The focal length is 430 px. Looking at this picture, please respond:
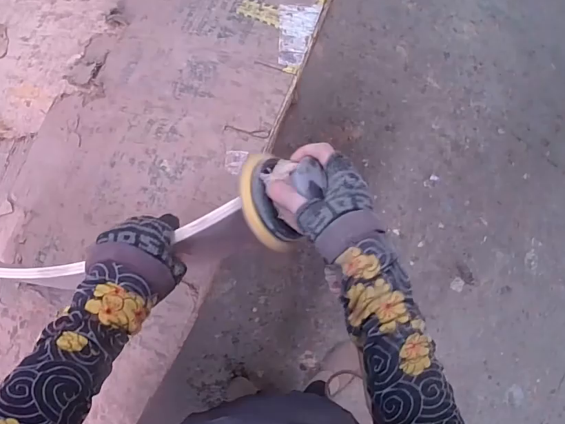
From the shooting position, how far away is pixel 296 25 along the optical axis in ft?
2.408

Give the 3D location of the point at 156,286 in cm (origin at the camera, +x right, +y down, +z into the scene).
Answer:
(-13.5, 8.0, 43.9)

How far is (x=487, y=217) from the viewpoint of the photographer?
142.8 centimetres

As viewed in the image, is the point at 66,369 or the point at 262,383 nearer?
the point at 66,369

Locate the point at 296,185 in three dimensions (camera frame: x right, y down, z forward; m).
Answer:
(0.015, -0.028, 0.450)

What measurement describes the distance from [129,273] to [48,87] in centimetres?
53.9

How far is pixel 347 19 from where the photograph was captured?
5.328ft

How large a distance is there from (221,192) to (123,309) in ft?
0.982

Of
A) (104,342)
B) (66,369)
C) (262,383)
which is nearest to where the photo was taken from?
(66,369)

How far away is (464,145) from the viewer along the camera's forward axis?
1503 millimetres

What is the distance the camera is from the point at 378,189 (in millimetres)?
1476

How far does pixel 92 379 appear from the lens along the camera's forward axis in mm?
358

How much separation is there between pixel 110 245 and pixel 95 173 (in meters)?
0.290

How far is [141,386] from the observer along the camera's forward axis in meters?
0.597

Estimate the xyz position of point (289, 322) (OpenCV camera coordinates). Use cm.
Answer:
(2.8, 36.2, 138.4)

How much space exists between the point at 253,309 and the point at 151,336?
803 mm

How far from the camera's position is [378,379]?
0.396m

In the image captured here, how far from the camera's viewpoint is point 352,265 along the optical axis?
1.344 feet

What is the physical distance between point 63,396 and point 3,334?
1.421 feet

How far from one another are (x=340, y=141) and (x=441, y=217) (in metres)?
0.438

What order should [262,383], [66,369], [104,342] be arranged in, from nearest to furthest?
[66,369] < [104,342] < [262,383]
